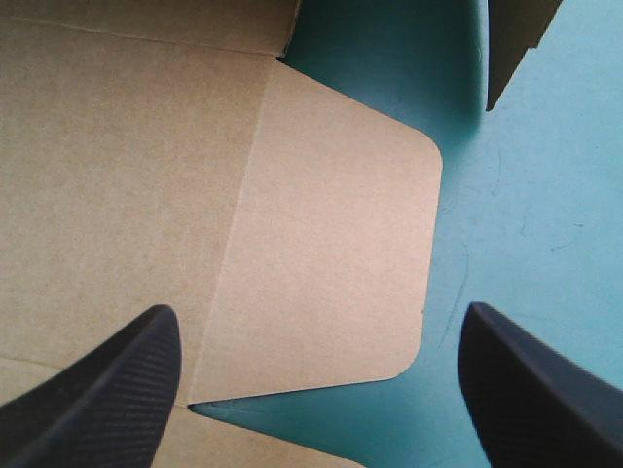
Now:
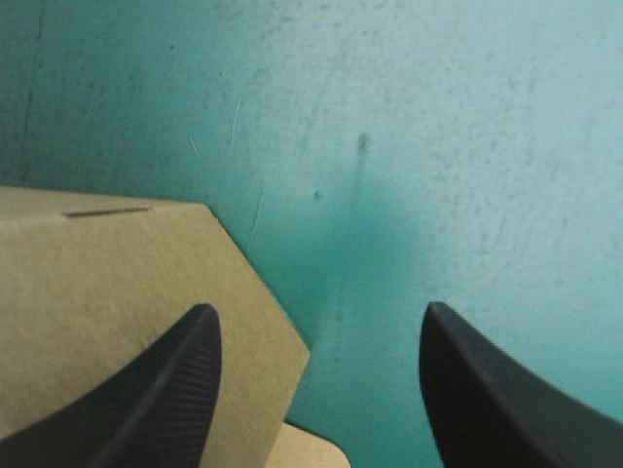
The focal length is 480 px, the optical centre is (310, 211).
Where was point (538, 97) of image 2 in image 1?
out of view
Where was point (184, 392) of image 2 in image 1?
on the gripper
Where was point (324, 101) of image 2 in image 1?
out of view
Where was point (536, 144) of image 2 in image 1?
out of view
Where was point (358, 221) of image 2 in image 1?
out of view
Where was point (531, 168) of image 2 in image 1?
out of view
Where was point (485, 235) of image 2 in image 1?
out of view
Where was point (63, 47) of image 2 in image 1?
out of view
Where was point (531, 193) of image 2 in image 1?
out of view
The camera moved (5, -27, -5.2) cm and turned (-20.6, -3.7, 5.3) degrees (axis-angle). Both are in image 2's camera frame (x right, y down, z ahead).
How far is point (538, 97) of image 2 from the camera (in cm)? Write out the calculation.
Same point in image 1: out of view, so can't triangulate
Estimated depth: about 25.2 cm
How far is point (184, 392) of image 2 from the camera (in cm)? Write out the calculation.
Same point in image 1: it moves with the camera, so can't triangulate
Estimated depth: about 9.4 cm
